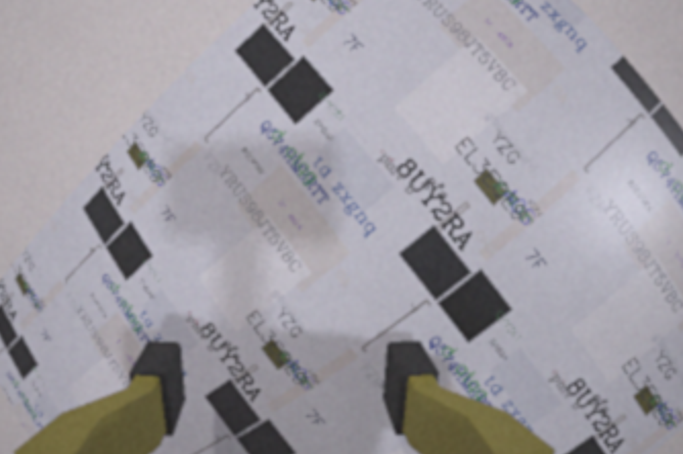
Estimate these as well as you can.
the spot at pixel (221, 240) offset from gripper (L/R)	2.1 cm to the left
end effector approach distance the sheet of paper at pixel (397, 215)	1.7 cm
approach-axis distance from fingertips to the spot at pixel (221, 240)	3.6 cm
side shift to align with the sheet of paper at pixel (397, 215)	3.5 cm to the right
